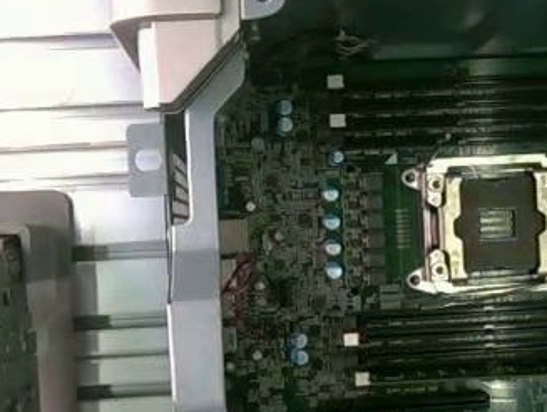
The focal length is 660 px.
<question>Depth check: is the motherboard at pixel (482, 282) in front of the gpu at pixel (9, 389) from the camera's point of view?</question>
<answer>No.</answer>
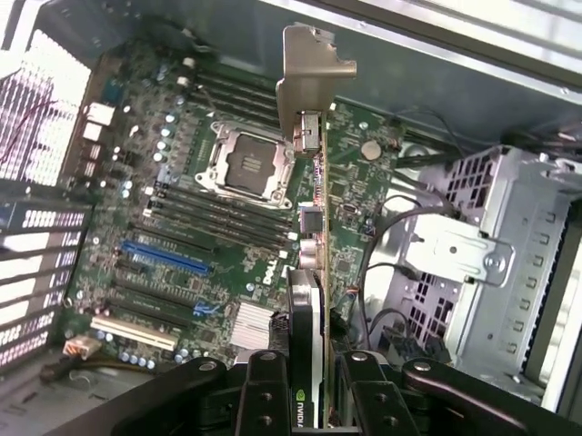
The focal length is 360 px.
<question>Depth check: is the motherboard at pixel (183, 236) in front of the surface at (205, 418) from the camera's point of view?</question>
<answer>No.</answer>
